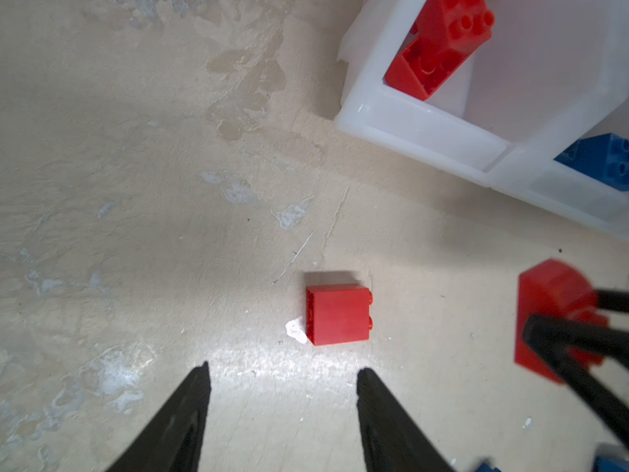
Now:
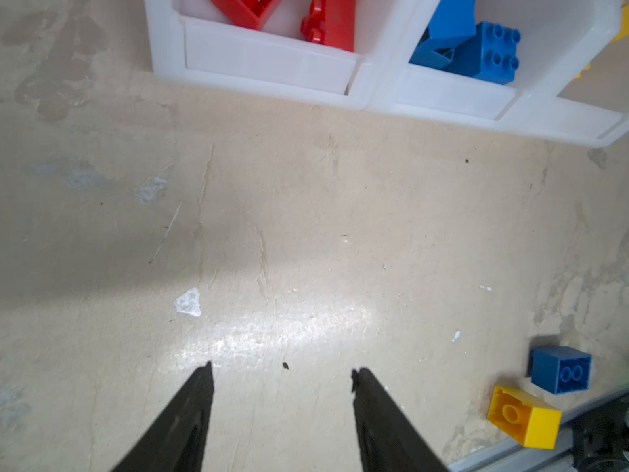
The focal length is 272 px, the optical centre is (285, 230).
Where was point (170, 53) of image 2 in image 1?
[359, 110]
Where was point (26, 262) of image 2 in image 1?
[177, 258]
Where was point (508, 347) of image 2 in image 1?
[575, 449]
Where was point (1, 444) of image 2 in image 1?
[111, 425]
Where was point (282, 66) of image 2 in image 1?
[442, 139]
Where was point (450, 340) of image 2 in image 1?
[520, 426]
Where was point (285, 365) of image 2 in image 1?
hidden
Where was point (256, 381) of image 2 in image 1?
[339, 421]
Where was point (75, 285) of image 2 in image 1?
[210, 288]
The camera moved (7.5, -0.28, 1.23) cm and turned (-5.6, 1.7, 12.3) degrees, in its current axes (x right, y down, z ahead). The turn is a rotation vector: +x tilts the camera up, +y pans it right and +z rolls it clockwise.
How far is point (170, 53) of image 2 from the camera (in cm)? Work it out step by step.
In image 1: (359, 110)
Lens distortion: small, but non-square pixels can throw off triangulation
Depth ≈ 12.9 cm
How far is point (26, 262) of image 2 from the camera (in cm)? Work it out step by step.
In image 1: (177, 258)
Lens distortion: small
Without the rotation = (177, 258) rotated by (5.6, -1.7, -12.3) degrees = (174, 255)
Disparity in x = 174 − 26 = 148 px
Pixels from centre = 174 − 285 = -111 px
Depth = (focal length × move right − pixels from centre × move ahead) / disparity = (272 × 7.5 − (-111) × 1.23) / 148 = (2040 − (-136.53)) / 148 = 2176.53 / 148 = 14.7 cm
